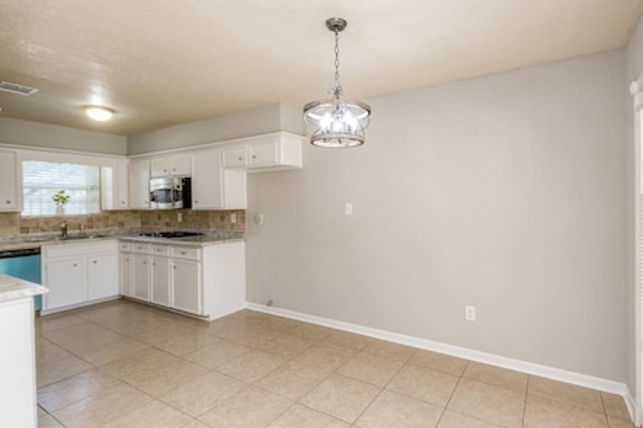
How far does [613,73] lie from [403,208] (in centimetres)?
199

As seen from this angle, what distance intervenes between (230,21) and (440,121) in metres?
1.98

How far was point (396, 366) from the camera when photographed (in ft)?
9.76

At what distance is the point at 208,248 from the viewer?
171 inches

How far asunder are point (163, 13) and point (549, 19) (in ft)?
7.88

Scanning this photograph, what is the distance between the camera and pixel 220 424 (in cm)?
233

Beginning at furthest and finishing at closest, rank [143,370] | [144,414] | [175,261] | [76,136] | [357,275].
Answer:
[76,136]
[175,261]
[357,275]
[143,370]
[144,414]

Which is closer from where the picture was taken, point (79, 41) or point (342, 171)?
point (79, 41)

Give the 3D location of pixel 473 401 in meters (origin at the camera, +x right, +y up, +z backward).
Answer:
(1.13, -1.36, -2.40)

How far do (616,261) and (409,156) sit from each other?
1895 mm

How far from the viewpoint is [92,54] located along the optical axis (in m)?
2.79

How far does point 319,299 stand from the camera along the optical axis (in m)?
4.06

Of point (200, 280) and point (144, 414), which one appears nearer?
point (144, 414)

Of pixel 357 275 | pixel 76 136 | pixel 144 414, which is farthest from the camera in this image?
pixel 76 136

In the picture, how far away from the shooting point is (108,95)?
3819 mm

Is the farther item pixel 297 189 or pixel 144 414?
pixel 297 189

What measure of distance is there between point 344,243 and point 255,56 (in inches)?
82.7

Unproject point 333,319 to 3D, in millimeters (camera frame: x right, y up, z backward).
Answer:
(177, -1212, -3937)

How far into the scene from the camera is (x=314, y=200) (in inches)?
160

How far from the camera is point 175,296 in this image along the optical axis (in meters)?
4.59

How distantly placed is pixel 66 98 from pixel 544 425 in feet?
17.3

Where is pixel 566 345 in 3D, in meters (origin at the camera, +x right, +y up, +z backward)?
(1.98, -1.05, -2.54)

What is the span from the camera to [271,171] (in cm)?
444
